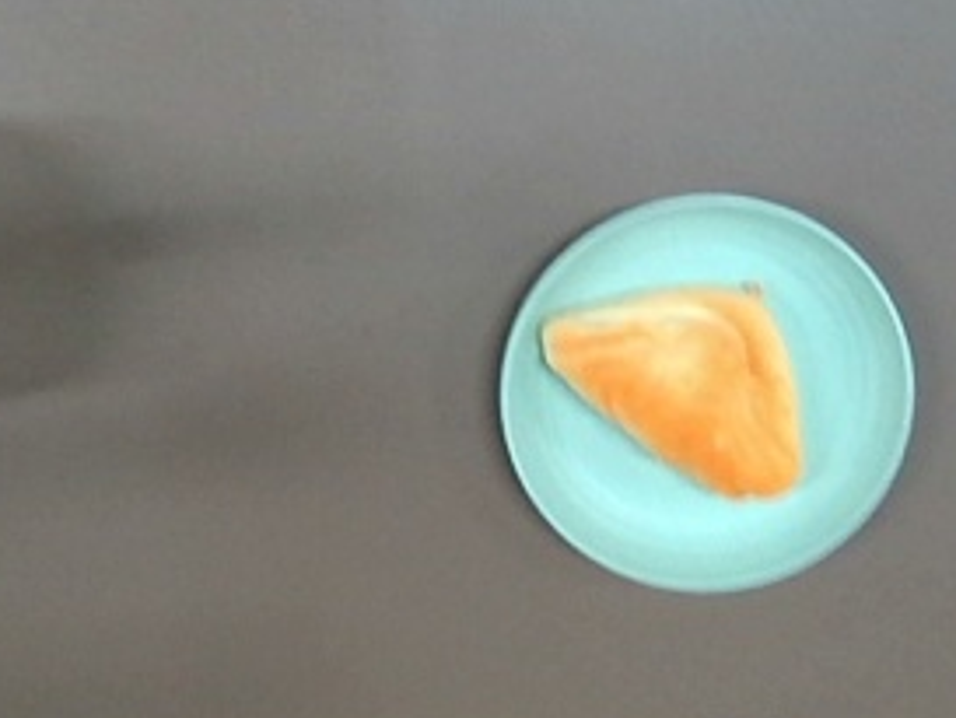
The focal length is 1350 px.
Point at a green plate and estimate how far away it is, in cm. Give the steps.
Pixel: (604, 495)
Endpoints: (502, 394), (912, 394)
Size in the image = 912 - 502 = 410 px
Real size ≈ 20.1 cm
Distance = focal length * real size / size in the image = 1350 * 20.1 / 410 = 66.2 cm
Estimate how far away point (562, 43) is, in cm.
65.7
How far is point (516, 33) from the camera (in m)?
0.657
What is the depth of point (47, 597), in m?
0.726
